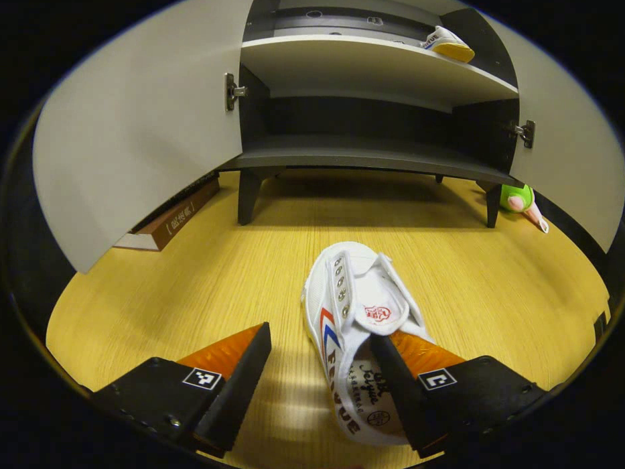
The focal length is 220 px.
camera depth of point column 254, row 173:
32 cm
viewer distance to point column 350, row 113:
43 cm
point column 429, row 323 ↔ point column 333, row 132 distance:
49 cm
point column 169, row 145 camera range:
14 cm
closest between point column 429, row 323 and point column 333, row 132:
Point column 429, row 323
